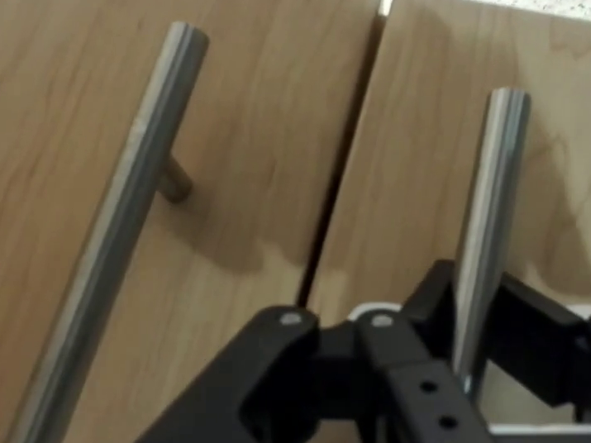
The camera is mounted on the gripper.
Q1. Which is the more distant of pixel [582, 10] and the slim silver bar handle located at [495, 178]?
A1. Pixel [582, 10].

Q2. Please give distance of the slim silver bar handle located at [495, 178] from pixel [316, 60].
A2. 8.3 cm.

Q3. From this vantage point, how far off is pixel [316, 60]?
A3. 20.2 cm.

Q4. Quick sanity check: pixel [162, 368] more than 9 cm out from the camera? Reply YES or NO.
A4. YES.

